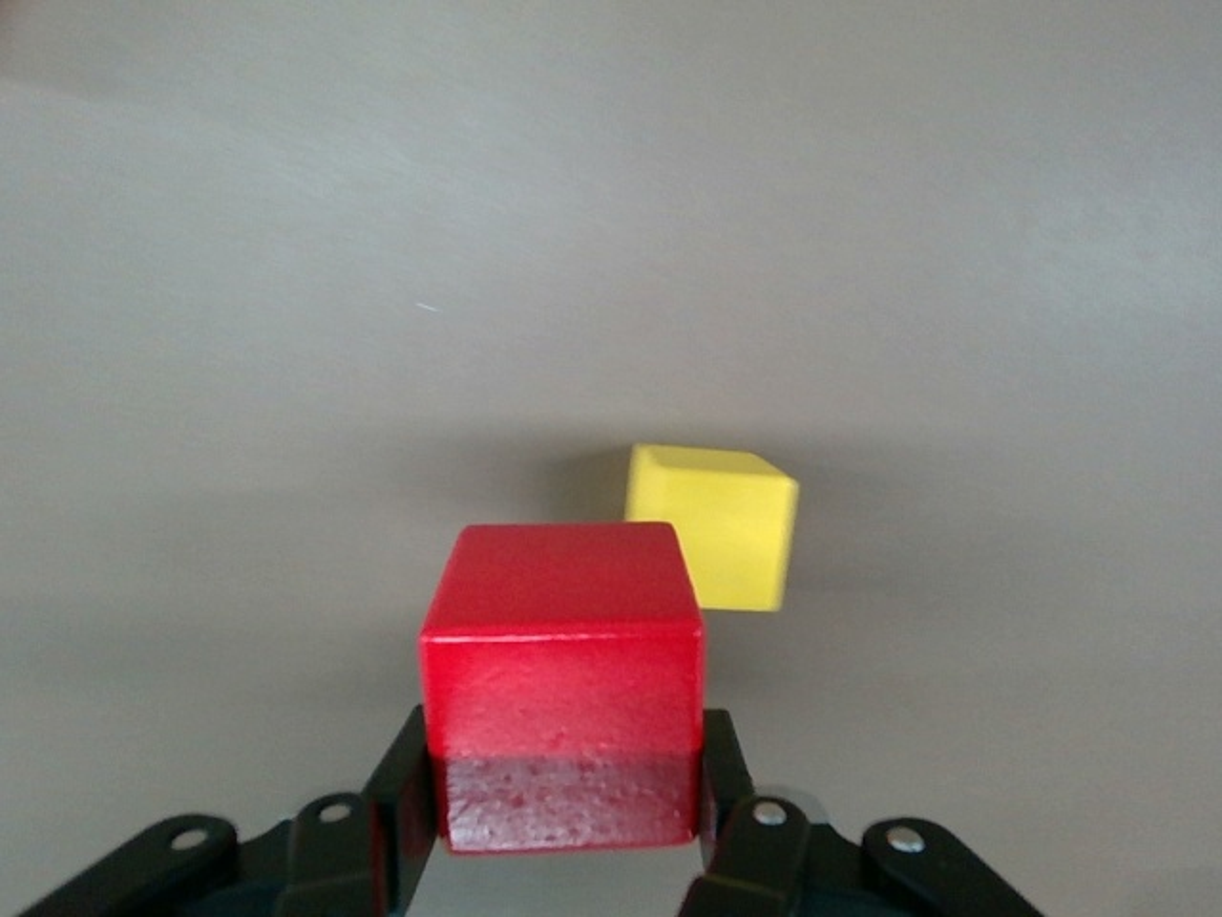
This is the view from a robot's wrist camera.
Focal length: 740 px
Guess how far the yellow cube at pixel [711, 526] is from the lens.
Around 255 millimeters.
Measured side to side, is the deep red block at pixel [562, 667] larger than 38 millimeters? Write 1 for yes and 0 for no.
1
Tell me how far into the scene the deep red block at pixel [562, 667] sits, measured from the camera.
Around 130 millimeters.
